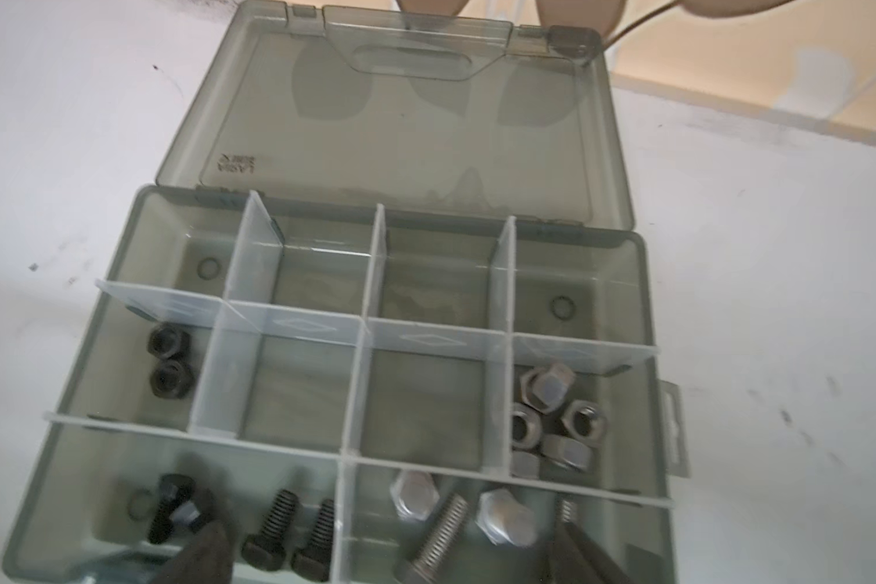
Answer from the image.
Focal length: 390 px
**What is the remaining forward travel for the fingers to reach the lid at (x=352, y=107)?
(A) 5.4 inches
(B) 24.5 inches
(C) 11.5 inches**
C

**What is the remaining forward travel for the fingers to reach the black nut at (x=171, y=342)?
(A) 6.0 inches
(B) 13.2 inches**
A

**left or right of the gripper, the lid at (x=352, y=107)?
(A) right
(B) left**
B

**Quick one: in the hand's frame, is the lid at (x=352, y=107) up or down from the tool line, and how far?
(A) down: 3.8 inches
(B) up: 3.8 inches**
B

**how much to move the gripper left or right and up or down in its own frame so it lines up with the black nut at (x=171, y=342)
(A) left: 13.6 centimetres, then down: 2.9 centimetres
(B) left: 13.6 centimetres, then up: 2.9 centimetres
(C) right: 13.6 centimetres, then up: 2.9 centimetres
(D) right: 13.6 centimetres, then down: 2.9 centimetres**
A

